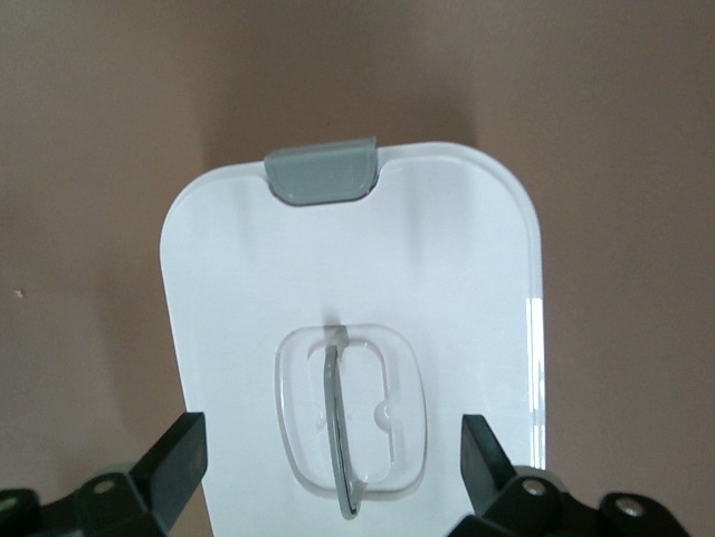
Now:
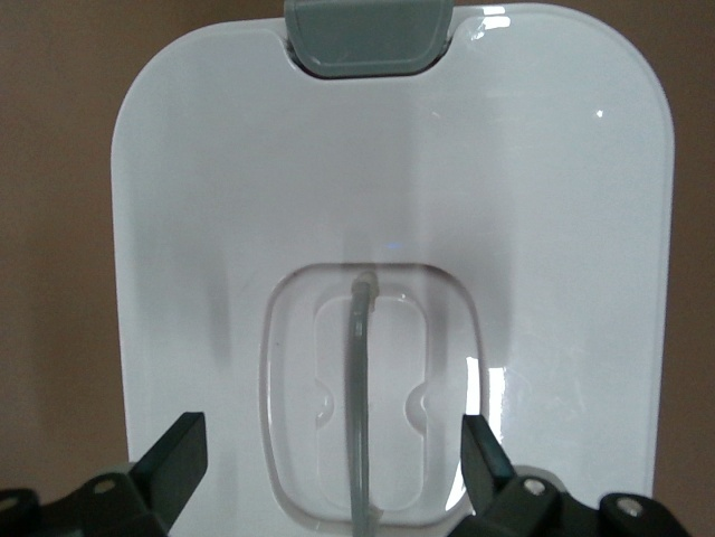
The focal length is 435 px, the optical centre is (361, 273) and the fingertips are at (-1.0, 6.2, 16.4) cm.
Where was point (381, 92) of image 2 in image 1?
[336, 212]
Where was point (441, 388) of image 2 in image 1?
[398, 403]
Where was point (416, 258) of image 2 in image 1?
[371, 321]
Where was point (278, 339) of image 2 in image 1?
[286, 375]
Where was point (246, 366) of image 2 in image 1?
[266, 393]
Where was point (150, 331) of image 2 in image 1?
[201, 369]
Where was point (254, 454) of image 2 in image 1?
[278, 449]
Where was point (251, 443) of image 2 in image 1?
[275, 442]
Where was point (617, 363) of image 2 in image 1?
[509, 382]
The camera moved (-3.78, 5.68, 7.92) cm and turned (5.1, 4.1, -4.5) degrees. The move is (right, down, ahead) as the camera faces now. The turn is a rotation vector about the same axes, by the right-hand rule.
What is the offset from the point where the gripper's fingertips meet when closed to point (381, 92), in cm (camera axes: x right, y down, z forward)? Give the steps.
Match in image 1: (336, 212)
Lens distortion: small
With the camera's turn undone = (336, 212) rotated by (-5.1, -4.1, 4.5) degrees = (308, 248)
Disparity in y = 248 - 92 = 156 px
Pixels from centre = 248 - 273 = -25 px
Depth = (focal length * move down - pixels from centre * move ahead) / disparity = (435 * 5.68 - (-25) * 7.92) / 156 = (2470.8 - (-198)) / 156 = 2668.8 / 156 = 17.1 cm
Right of the camera = (x - centre x) * depth / focal length = (381 - 361) * 17.1 / 435 = 0.8 cm
Down from the camera = (y - centre y) * depth / focal length = (92 - 273) * 17.1 / 435 = -7.1 cm
From the fingertips = (right, down, depth) - fingertips = (0.8, -7.1, 17.1) - (-1.0, 6.2, 16.4) = (1.8, -13.3, 0.7) cm
Between the fingers? no
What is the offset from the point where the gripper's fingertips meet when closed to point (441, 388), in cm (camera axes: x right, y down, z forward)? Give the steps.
Match in image 1: (398, 403)
Lens distortion: small
With the camera's turn undone = (398, 403) rotated by (-5.1, -4.1, 4.5) degrees = (355, 447)
Disparity in x = 355 - 441 = -86 px
Pixels from centre = 355 - 361 = -6 px
Depth = (focal length * move right - pixels from centre * move ahead) / disparity = (435 * (-3.78) - (-6) * 7.92) / (-86) = (-1644.3 - (-47.52)) / (-86) = -1596.78 / (-86) = 18.6 cm
Right of the camera = (x - centre x) * depth / focal length = (441 - 361) * 18.6 / 435 = 3.4 cm
Down from the camera = (y - centre y) * depth / focal length = (388 - 273) * 18.6 / 435 = 4.9 cm
From the fingertips = (right, down, depth) - fingertips = (3.4, 4.9, 18.6) - (-1.0, 6.2, 16.4) = (4.4, -1.3, 2.2) cm
Between the fingers? no
